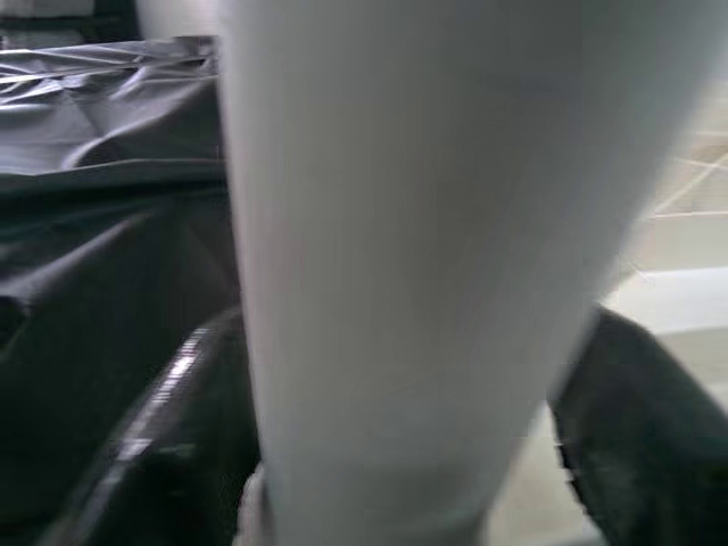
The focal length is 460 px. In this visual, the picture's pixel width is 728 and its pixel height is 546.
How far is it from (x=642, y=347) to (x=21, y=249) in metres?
0.235

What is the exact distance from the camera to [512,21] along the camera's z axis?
0.126 feet

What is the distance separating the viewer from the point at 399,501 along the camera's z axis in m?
0.061

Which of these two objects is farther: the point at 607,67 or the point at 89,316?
the point at 89,316

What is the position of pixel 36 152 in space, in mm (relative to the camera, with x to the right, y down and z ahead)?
(-201, -71, 281)

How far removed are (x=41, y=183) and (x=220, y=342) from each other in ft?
0.787

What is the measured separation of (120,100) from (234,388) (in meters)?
0.382

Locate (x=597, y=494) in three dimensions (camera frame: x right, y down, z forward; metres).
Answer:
(0.034, 0.033, 0.066)

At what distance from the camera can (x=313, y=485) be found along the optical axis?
63mm

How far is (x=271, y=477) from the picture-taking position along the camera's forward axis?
0.068 meters

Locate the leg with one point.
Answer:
(398,261)

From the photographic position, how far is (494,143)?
0.144 feet

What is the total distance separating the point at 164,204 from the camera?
24.3 cm

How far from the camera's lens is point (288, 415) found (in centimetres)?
6.0

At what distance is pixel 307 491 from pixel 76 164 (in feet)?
0.913

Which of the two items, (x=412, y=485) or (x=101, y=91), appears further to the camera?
(x=101, y=91)

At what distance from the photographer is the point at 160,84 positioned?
0.405 meters

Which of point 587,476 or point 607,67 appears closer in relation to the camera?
point 607,67
